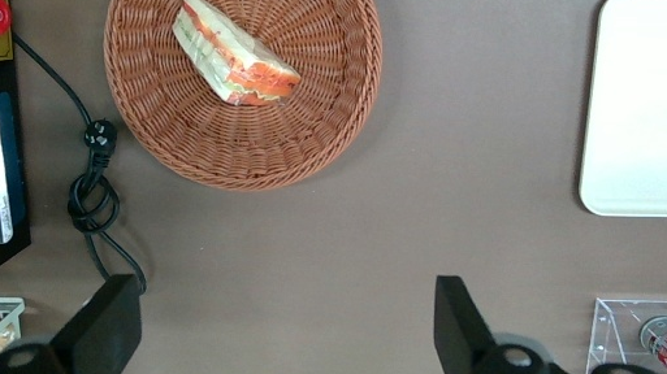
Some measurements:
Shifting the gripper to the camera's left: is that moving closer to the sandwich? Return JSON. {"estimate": "yes"}
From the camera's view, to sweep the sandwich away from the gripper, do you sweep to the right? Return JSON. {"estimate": "no"}
